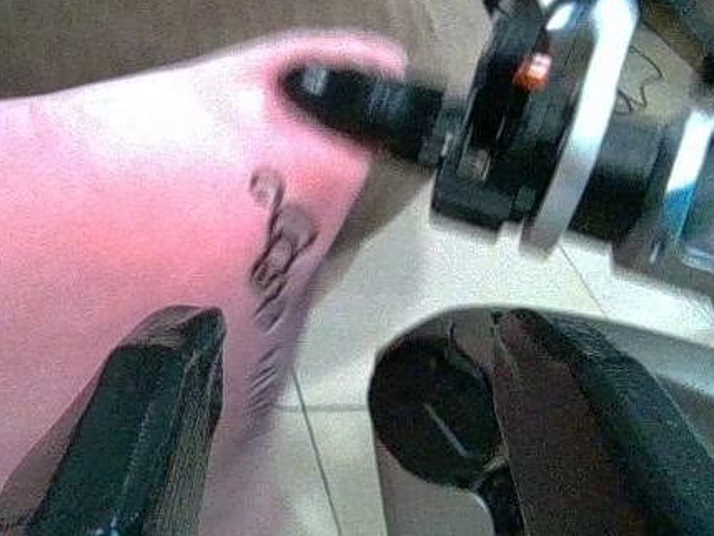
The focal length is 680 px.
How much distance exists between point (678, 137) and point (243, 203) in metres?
0.152

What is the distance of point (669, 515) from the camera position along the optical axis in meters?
0.063

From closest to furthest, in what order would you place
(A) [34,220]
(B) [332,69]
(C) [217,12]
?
(A) [34,220] → (B) [332,69] → (C) [217,12]

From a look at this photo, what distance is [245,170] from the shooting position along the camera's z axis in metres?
0.253

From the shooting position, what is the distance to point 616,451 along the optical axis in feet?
0.227

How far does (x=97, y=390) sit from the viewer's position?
0.071 meters

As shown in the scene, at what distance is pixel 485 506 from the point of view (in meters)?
0.383

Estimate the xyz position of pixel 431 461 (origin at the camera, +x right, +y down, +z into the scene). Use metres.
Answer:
(0.041, 0.109, 0.380)

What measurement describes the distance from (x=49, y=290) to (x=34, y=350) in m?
0.022

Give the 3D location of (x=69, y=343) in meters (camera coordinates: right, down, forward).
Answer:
(-0.100, 0.026, 0.226)

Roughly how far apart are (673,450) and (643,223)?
0.612 ft

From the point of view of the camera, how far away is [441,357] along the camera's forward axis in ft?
1.233

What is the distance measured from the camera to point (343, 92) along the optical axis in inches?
10.12

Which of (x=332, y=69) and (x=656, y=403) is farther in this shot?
(x=332, y=69)

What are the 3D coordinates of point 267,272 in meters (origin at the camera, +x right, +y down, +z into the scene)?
(-0.035, 0.002, 0.263)

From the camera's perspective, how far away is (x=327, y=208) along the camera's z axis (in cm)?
27.0

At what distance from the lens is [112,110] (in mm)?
241

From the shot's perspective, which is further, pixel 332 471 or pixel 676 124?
pixel 332 471

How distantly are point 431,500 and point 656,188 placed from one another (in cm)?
23.8

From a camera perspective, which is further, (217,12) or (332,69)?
(217,12)

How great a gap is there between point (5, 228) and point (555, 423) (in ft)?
0.632

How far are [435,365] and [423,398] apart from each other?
0.77 inches

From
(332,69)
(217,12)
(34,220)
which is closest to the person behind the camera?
(34,220)
